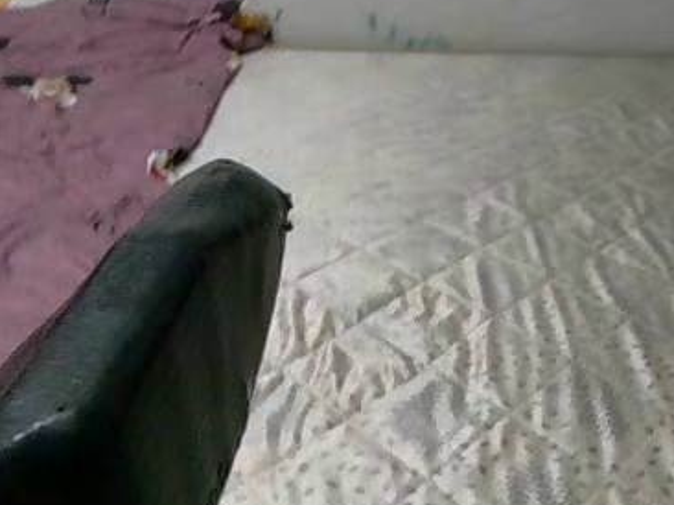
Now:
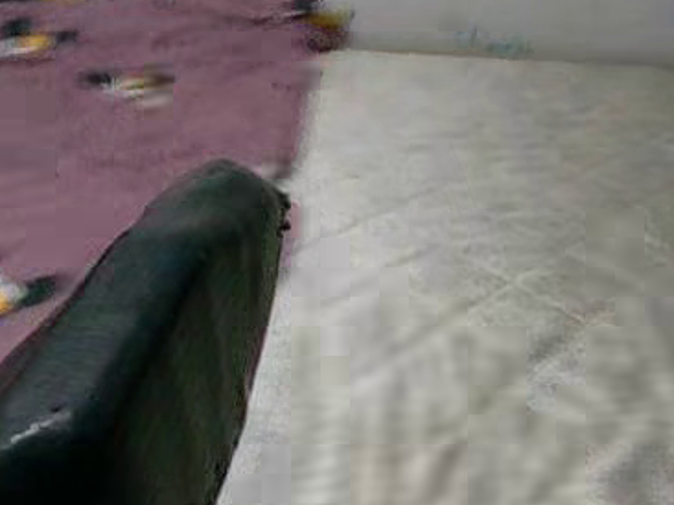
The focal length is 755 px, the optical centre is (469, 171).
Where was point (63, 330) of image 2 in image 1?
on the gripper
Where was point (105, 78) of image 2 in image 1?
[26, 81]
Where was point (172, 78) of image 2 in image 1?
[88, 79]
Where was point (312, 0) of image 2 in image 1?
[235, 4]
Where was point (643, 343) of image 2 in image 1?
[469, 301]
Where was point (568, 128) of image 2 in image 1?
[463, 114]
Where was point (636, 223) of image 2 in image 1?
[499, 198]
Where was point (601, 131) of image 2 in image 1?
[494, 117]
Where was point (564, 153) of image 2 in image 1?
[451, 138]
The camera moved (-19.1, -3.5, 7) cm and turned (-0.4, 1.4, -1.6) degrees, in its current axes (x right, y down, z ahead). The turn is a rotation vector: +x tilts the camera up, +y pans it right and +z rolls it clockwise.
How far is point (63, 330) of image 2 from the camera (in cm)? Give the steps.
In image 1: it moves with the camera, so can't triangulate
Estimated depth ≈ 6.2 cm
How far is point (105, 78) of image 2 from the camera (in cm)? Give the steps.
In image 1: (26, 81)
Lens distortion: small
With the camera's turn undone = (26, 81) rotated by (0.4, -1.4, 1.6) degrees = (3, 61)
Parallax in x = 3 - 105 = -102 px
Pixels from centre = 3 - 469 = -466 px
Depth = (focal length * move right - pixels from centre * move ahead) / parallax = (755 * (-19.1) - (-466) * 7) / (-102) = (-14420.5 - (-3262)) / (-102) = -11158.5 / (-102) = 109.4 cm
